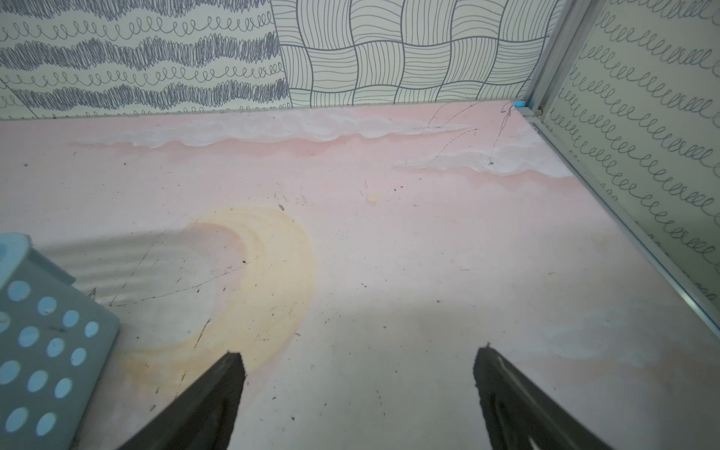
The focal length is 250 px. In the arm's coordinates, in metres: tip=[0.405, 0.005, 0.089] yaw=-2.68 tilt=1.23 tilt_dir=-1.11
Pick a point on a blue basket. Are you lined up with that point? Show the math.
Blue basket: at (58, 330)
Where the gripper would land if it went straight down: (359, 405)
Error right in the image ≈ -0.161 m
Error up in the image ≈ 0.023 m
Image right, in the arm's axes = (cos(yaw), sin(yaw)) = (cos(-2.68), sin(-2.68)) = (-0.895, -0.445)
Image up, in the arm's axes = (-sin(yaw), cos(yaw)) = (0.445, -0.895)
Move = error right · image right + error up · image up = -0.161 · (-0.895, -0.445) + 0.023 · (0.445, -0.895) = (0.154, 0.051) m
New position = tip + move = (0.405, 0.005) + (0.154, 0.051) = (0.559, 0.056) m
Distance to move = √(0.154² + 0.051²) = 0.162 m
Lined up (within 0.02 m)? 0.162 ≥ 0.02, so no
